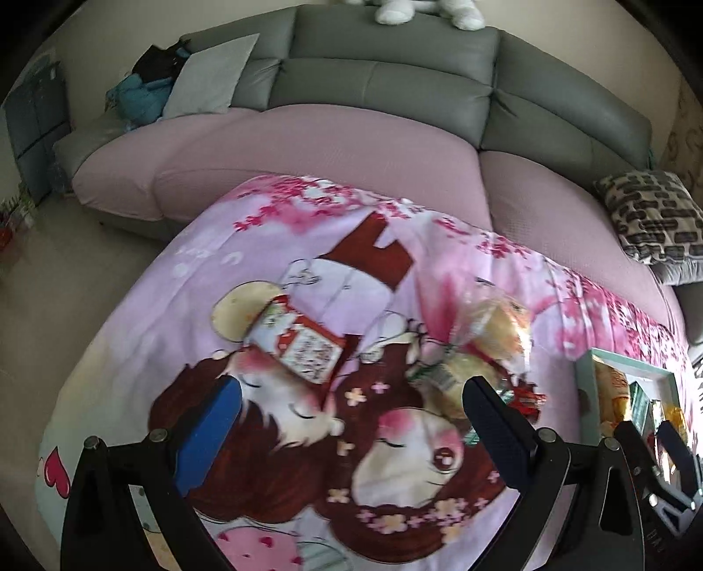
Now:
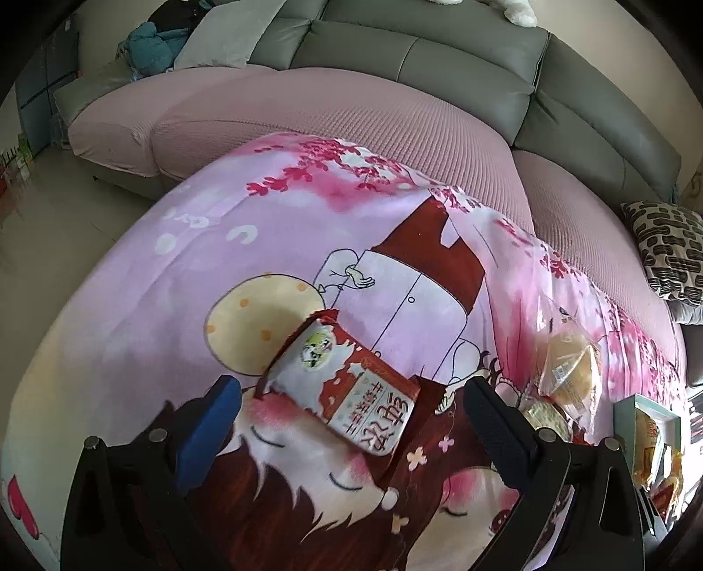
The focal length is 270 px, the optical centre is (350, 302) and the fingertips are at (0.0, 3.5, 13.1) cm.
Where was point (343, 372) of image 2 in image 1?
[290, 329]
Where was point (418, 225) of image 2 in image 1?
[358, 235]
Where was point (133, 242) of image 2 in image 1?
[155, 272]
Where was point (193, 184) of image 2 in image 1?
[196, 226]
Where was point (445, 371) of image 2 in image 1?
[372, 332]
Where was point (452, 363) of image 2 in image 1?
[379, 327]
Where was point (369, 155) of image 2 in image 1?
[327, 186]
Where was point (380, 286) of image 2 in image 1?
[324, 281]
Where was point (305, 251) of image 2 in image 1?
[273, 264]
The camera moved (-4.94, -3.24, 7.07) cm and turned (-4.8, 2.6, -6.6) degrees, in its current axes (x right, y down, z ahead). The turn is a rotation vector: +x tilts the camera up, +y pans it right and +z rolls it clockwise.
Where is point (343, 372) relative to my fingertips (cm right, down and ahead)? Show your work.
Same point in image 1: (290, 329)
Lens distortion: small
Without the rotation = (290, 329) rotated by (4.8, -2.6, 6.6) degrees = (276, 299)
Disparity in y = 299 - 372 = -73 px
Pixels from centre = 299 - 302 = -3 px
Depth = (focal length * move down - pixels from centre * move ahead) / disparity = (270 * (-3.24) - (-3) * 7.07) / (-73) = (-874.8 - (-21.21)) / (-73) = -853.59 / (-73) = 11.7 cm
Right of the camera = (x - centre x) * depth / focal length = (343 - 350) * 11.7 / 270 = -0.3 cm
Down from the camera = (y - centre y) * depth / focal length = (372 - 302) * 11.7 / 270 = 3.0 cm
Offset = (right, down, depth) - fingertips = (-0.3, 3.0, 11.7) - (0.0, 3.5, 13.1) = (-0.3, -0.5, -1.4) cm
Between the fingers? yes
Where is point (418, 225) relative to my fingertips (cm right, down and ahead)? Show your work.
Same point in image 1: (358, 235)
Lens distortion: small
Without the rotation = (358, 235) rotated by (4.8, -2.6, 6.6) degrees = (355, 211)
Disparity in x = 355 - 418 = -63 px
Pixels from centre = 355 - 350 = 5 px
Depth = (focal length * move right - pixels from centre * move ahead) / disparity = (270 * (-4.94) - 5 * 7.07) / (-63) = (-1333.8 - 35.35) / (-63) = -1369.15 / (-63) = 21.7 cm
Right of the camera: about 5.7 cm
Down from the camera: about -6.5 cm
Offset = (right, down, depth) - fingertips = (5.7, -6.5, 21.7) - (0.0, 3.5, 13.1) = (5.7, -10.0, 8.6) cm
Between the fingers? no
